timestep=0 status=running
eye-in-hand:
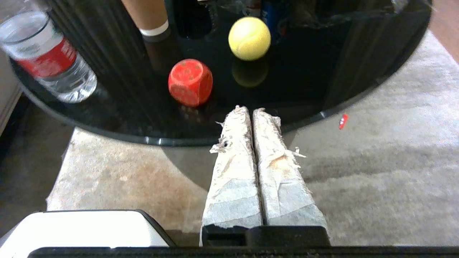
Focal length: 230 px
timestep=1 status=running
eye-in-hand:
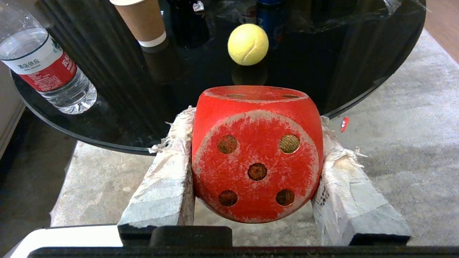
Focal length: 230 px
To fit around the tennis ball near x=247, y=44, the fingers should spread 6.4 cm.
